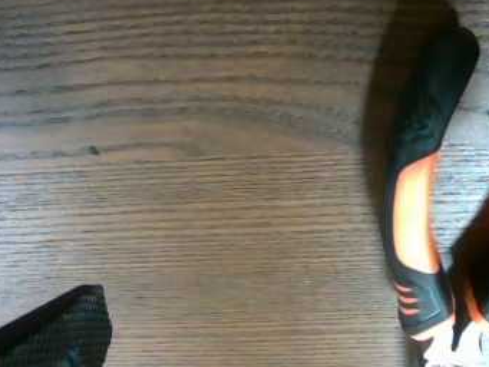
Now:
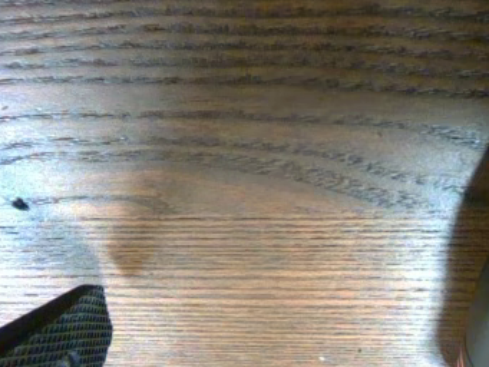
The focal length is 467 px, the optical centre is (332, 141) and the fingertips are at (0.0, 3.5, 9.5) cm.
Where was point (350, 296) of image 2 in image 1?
[327, 221]
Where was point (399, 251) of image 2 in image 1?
[360, 180]
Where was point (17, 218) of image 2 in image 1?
[90, 163]
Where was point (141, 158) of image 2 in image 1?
[184, 112]
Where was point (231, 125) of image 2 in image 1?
[247, 86]
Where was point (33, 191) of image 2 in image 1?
[105, 140]
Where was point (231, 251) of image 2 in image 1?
[242, 185]
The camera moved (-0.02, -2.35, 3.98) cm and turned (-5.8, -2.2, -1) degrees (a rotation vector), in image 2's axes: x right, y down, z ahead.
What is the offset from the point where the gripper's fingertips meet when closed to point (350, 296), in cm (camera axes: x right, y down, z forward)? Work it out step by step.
In image 1: (327, 221)
Lens distortion: small
With the camera's turn undone = (327, 221) rotated by (5.8, 2.2, 1) degrees = (344, 173)
Shift in y = 173 − 296 = -123 px
Pixels from centre = 173 − 141 = 32 px
Depth = (focal length × move down − pixels from centre × move ahead) ÷ shift = (467 × (-2.35) − 32 × 3.98) ÷ (-123) = (-1097.45 − 127.36) ÷ (-123) = -1224.81 ÷ (-123) = 10.0 cm
Right of the camera = (x − centre x) × depth ÷ focal length = (350 − 332) × 10.0 ÷ 467 = 0.4 cm
Down from the camera = (y − centre y) × depth ÷ focal length = (296 − 141) × 10.0 ÷ 467 = 3.3 cm
From the fingertips = (right, down, depth) − fingertips = (0.4, 3.3, 10.0) − (0.0, 3.5, 9.5) = (0.4, -0.2, 0.5) cm
Would closing now pinch that exact spot? maybe
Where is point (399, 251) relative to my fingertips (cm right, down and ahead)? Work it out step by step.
In image 1: (360, 180)
Lens distortion: small
With the camera's turn undone = (360, 180) rotated by (5.8, 2.2, 1) degrees = (378, 133)
Shift in y = 133 − 251 = -118 px
Pixels from centre = 133 − 141 = -8 px
Depth = (focal length × move down − pixels from centre × move ahead) ÷ shift = (467 × (-2.35) − (-8) × 3.98) ÷ (-118) = (-1097.45 − (-31.84)) ÷ (-118) = -1065.61 ÷ (-118) = 9.0 cm
Right of the camera = (x − centre x) × depth ÷ focal length = (399 − 332) × 9.0 ÷ 467 = 1.3 cm
Down from the camera = (y − centre y) × depth ÷ focal length = (251 − 141) × 9.0 ÷ 467 = 2.1 cm
From the fingertips = (right, down, depth) − fingertips = (1.3, 2.1, 9.0) − (0.0, 3.5, 9.5) = (1.3, -1.4, -0.5) cm
Would closing now pinch that exact spot? maybe
